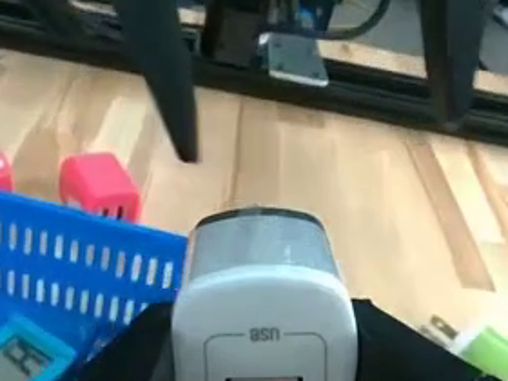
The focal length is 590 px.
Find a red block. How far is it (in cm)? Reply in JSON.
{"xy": [98, 191], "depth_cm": 30.8}
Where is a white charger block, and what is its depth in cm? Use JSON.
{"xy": [263, 331], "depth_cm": 8.9}
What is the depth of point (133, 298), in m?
0.265
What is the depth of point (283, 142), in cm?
45.2
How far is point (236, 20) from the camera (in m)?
0.467
